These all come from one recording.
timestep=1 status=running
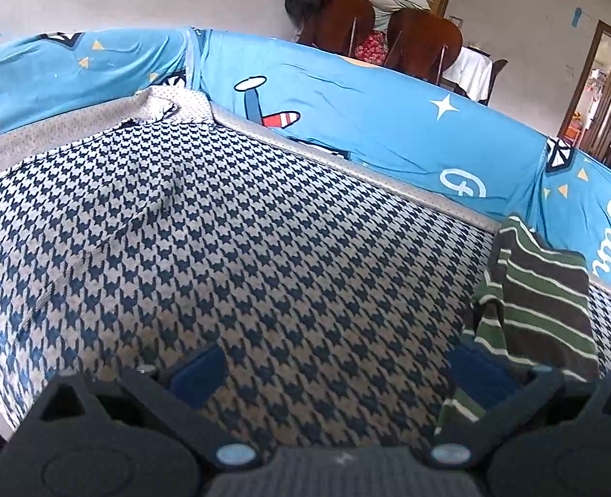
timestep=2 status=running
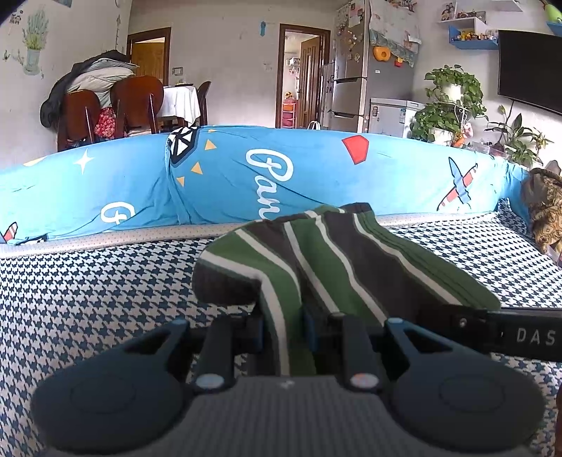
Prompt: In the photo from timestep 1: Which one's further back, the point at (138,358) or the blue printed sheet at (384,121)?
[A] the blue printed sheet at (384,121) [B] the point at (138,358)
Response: A

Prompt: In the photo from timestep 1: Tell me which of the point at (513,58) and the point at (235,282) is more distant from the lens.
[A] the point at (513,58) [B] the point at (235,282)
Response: A

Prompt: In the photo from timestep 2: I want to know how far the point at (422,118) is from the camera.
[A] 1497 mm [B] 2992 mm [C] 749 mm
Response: A

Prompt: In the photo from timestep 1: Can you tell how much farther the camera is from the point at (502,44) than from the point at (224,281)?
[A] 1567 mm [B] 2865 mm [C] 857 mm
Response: B

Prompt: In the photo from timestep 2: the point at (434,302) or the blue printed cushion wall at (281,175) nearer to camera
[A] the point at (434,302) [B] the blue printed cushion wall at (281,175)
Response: A

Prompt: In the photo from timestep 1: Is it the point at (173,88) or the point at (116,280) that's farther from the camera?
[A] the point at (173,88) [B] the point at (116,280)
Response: A

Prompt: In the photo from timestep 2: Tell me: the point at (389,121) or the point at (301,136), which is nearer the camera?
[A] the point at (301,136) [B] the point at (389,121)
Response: A

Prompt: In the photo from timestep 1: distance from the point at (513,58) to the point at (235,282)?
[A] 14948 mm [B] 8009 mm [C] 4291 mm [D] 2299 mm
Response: C

